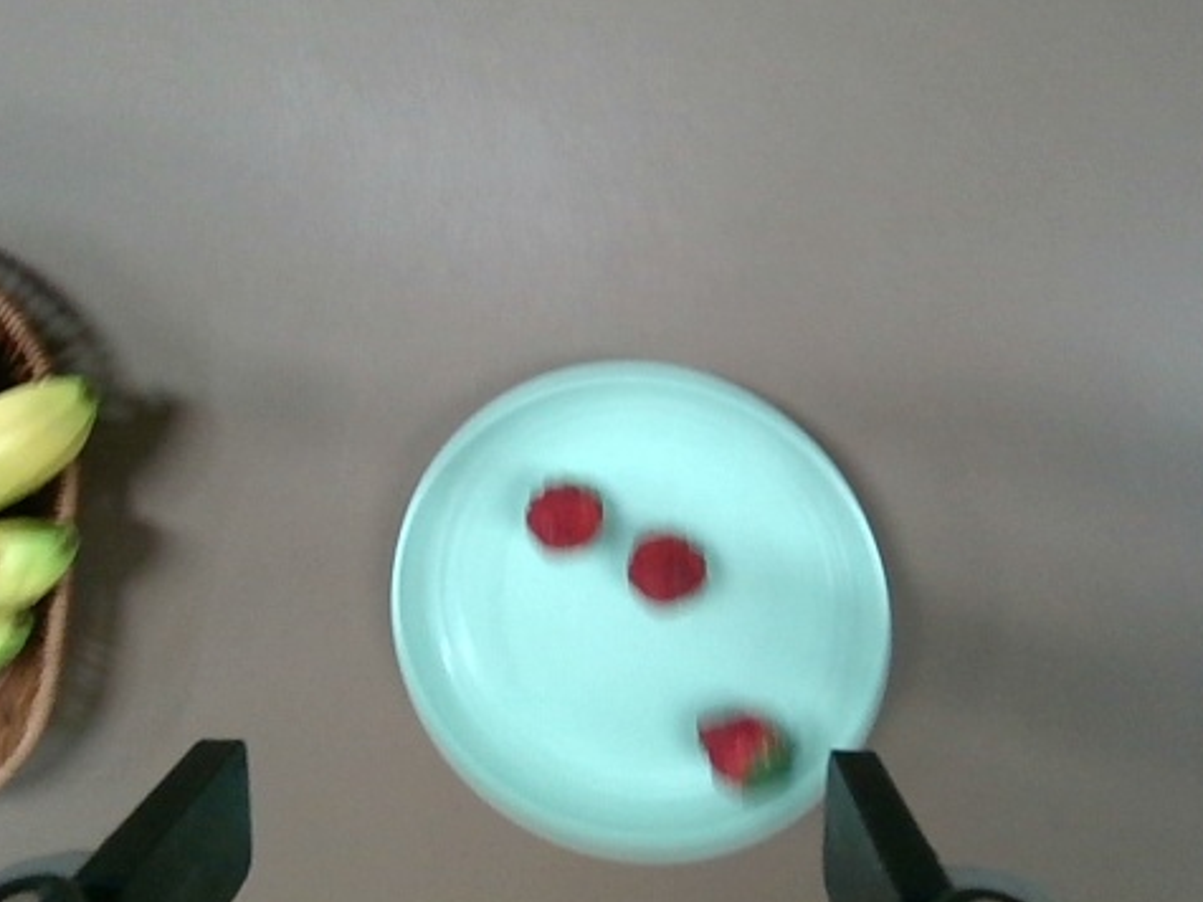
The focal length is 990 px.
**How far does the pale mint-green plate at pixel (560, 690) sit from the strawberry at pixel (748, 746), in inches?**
~3 in

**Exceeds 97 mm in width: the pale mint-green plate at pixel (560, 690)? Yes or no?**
yes

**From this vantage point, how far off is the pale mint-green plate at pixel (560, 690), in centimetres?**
42 cm from the camera.

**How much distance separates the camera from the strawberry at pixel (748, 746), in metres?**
I'd estimate 0.38 m.

